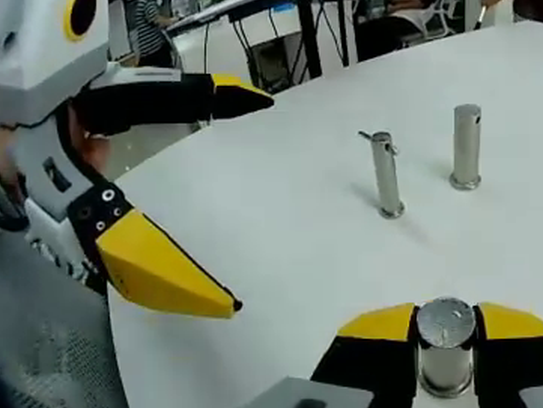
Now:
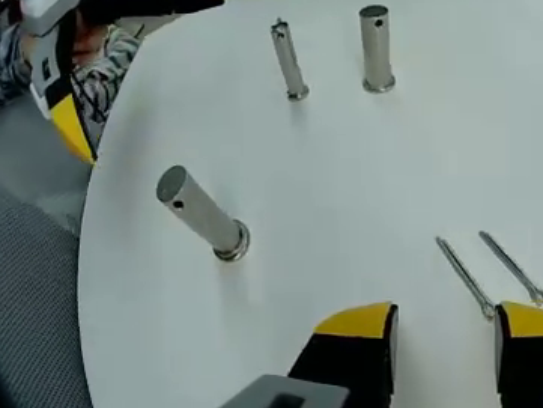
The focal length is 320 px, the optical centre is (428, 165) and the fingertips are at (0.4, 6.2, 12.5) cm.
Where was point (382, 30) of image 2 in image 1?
[477, 127]
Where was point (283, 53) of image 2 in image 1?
[383, 166]
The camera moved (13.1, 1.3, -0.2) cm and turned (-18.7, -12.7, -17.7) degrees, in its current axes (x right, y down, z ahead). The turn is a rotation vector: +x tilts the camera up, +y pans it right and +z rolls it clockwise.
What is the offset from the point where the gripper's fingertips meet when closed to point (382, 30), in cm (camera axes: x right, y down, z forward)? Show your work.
Same point in image 1: (477, 127)
Lens distortion: small
Without the rotation = (477, 127) rotated by (18.7, 12.7, 17.7) degrees = (590, 40)
Parallax in x = 590 − 382 = 208 px
Pixels from centre = 590 − 428 = 162 px
Depth = (focal length × move right − pixels from centre × move ahead) / parallax = (320 × 13.1 − 162 × (-0.2)) / 208 = (4192 − (-32.4)) / 208 = 4224.4 / 208 = 20.3 cm
Right of the camera ≈ -3.1 cm
Down from the camera ≈ -9.2 cm
From the fingertips = (right, down, depth) − fingertips = (-3.1, -9.2, 20.3) − (0.4, 6.2, 12.5) = (-3.5, -15.4, 7.8) cm
Between the fingers? no
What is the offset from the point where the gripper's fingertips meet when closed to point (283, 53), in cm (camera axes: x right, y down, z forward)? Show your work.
Same point in image 1: (383, 166)
Lens distortion: too large to triangulate
Depth ≈ 19.7 cm
Right of the camera ≈ -10.1 cm
Down from the camera ≈ -7.8 cm
From the fingertips = (right, down, depth) − fingertips = (-10.1, -7.8, 19.7) − (0.4, 6.2, 12.5) = (-10.5, -14.0, 7.2) cm
Between the fingers? no
